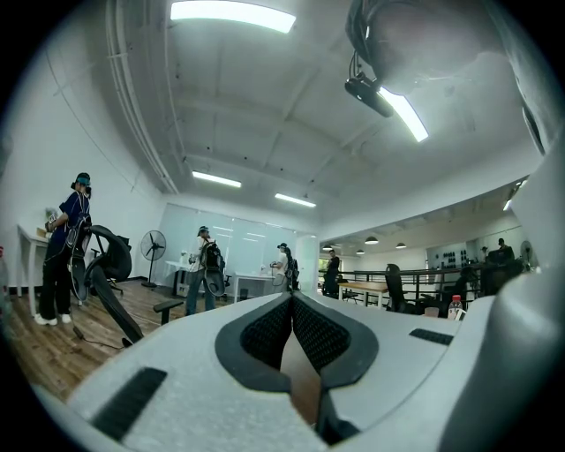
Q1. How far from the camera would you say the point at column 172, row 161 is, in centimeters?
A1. ~299.4 cm

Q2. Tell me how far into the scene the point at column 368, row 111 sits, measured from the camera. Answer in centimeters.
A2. ~181.3 cm

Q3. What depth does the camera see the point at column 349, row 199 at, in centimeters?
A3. ~401.9 cm

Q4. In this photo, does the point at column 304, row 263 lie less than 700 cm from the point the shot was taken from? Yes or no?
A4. Yes

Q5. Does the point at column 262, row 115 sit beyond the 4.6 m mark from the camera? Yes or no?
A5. No

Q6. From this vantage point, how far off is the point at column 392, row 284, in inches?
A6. ~60.9 in

